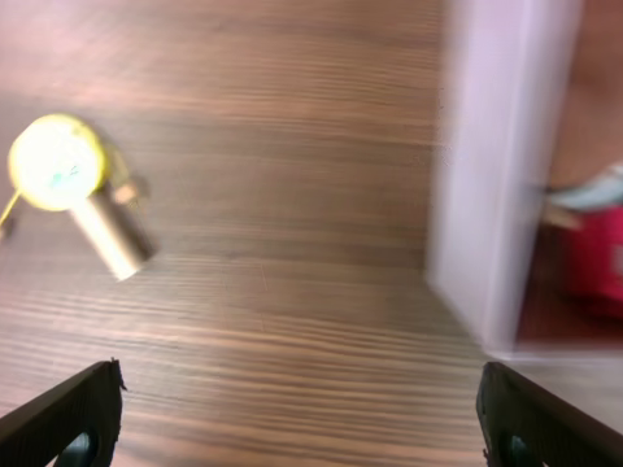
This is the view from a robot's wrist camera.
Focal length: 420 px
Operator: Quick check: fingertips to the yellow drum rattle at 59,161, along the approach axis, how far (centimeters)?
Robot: 16.2cm
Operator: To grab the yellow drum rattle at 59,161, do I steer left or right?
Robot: Left
